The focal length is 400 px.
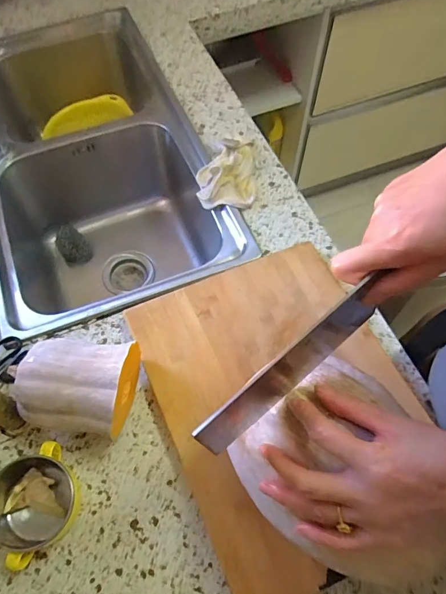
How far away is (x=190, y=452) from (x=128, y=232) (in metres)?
0.621

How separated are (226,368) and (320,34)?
1.100 metres

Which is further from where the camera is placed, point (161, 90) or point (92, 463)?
point (161, 90)

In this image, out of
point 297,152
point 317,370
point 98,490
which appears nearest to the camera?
point 317,370

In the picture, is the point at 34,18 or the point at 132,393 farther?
the point at 34,18

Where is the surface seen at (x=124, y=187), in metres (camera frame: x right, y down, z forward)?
(-0.216, -0.225, 0.879)

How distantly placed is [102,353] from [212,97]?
58.7 centimetres

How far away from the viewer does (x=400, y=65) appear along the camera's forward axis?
139.0cm

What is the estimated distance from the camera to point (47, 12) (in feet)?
3.185

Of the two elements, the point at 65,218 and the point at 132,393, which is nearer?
the point at 132,393

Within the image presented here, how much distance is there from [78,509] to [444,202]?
46.5 centimetres

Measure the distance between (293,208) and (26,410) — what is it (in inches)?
19.47

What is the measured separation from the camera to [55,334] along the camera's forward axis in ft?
1.798

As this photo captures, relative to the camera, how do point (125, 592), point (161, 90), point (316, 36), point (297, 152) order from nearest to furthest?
point (125, 592) → point (161, 90) → point (316, 36) → point (297, 152)

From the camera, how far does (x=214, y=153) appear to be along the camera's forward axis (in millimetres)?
727

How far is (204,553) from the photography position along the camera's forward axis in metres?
0.409

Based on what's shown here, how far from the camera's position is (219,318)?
0.535 m

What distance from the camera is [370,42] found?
50.44 inches

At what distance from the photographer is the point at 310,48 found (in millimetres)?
1249

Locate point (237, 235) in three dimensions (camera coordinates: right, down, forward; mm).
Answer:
(19, -90, 643)

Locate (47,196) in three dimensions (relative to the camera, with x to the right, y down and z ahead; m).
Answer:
(-0.356, -0.192, 0.809)

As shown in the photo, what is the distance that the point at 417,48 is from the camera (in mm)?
1343

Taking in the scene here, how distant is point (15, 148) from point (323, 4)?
2.607ft
